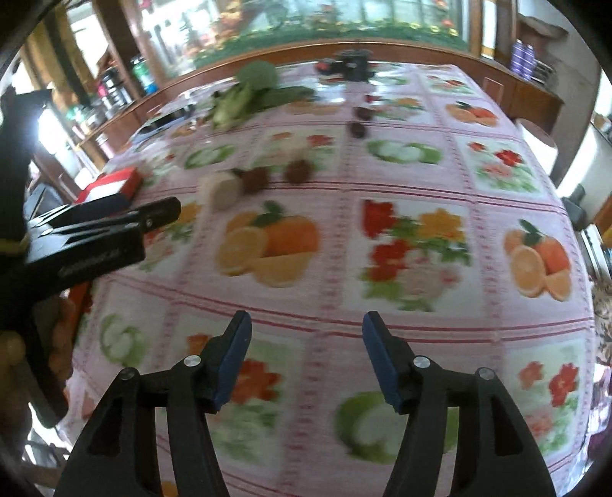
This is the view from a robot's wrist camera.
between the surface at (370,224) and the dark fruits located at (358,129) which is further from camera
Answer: The dark fruits located at (358,129)
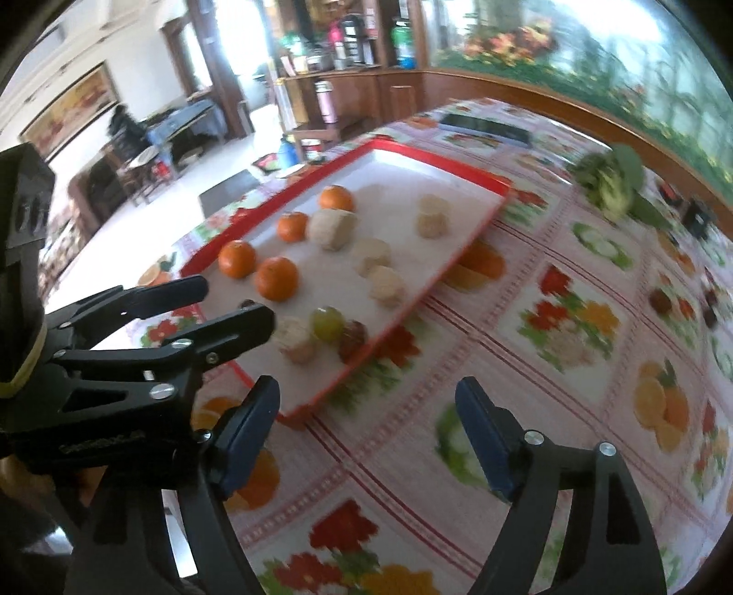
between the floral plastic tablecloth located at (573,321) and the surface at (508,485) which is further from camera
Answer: The floral plastic tablecloth located at (573,321)
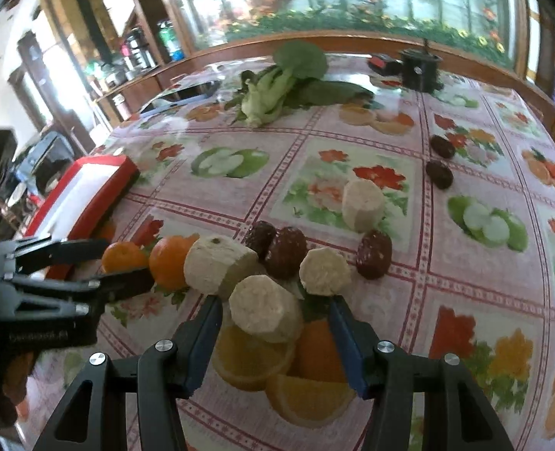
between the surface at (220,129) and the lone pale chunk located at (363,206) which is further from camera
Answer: The surface at (220,129)
